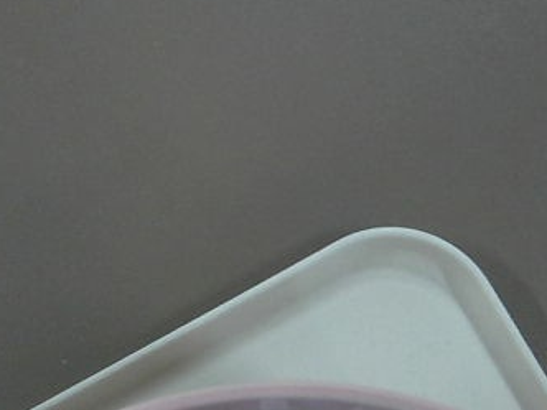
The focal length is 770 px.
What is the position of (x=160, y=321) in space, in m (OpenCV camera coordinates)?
(-0.038, 0.040, 0.258)

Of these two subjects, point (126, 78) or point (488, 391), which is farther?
point (126, 78)

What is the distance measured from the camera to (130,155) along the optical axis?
273mm

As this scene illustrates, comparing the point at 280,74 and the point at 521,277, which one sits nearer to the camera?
the point at 521,277

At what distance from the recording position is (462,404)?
0.241 metres

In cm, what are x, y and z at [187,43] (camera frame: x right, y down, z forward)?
(-3.1, -5.8, 28.1)

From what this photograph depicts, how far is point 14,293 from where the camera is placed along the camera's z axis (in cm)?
26.5

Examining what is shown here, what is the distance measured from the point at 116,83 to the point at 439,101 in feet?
0.376

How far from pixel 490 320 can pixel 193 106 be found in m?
0.126

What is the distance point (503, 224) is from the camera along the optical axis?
255 millimetres

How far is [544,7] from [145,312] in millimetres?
175

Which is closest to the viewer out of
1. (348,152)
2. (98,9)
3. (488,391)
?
(488,391)

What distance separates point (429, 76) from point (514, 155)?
0.133 ft

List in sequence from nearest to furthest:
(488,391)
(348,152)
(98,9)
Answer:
(488,391), (348,152), (98,9)

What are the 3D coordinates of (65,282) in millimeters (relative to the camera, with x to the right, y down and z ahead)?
(-72, 27, 265)

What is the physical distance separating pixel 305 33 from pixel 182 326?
0.112m

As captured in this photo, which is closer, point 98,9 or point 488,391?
point 488,391

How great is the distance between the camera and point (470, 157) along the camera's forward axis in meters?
0.261

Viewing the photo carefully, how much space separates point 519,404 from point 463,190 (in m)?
0.073

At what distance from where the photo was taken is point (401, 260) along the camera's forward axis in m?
0.251

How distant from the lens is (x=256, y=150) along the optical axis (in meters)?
0.269

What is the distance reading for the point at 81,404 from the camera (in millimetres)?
250

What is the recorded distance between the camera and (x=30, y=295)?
10.42 inches
